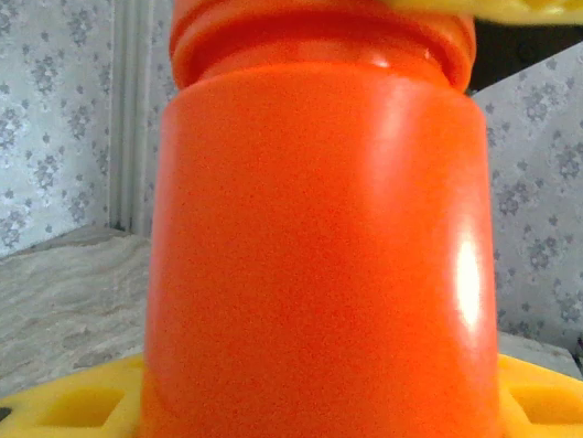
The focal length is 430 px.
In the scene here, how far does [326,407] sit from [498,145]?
0.589m

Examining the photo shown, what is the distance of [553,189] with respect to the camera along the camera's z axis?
55.2 centimetres

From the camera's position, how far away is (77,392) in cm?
6.9

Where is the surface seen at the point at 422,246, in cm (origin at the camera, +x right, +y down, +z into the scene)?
(1.5, 0.3, 5.0)

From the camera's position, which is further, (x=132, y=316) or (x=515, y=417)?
(x=132, y=316)

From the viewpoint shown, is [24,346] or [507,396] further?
[24,346]

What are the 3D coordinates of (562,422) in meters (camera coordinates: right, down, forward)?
(0.042, 0.031, 0.066)

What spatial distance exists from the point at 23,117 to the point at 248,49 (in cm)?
60.3

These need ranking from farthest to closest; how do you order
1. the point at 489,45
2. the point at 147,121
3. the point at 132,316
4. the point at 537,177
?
1. the point at 147,121
2. the point at 537,177
3. the point at 132,316
4. the point at 489,45

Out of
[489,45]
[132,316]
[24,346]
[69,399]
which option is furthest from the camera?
[132,316]

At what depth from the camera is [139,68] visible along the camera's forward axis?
0.673 meters

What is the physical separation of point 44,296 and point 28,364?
0.389 ft

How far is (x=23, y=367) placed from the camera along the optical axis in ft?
1.270

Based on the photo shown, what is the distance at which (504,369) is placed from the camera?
0.241 feet

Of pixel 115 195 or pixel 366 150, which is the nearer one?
pixel 366 150

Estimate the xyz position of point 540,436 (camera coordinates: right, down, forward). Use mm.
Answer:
(33, 28, 56)

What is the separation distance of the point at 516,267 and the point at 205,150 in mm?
633

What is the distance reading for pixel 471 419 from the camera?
0.169ft

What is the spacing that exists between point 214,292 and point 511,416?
0.045 metres

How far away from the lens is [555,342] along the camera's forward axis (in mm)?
601

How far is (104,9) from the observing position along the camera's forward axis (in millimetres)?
626

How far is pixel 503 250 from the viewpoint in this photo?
590 mm

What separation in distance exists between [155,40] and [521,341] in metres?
0.673
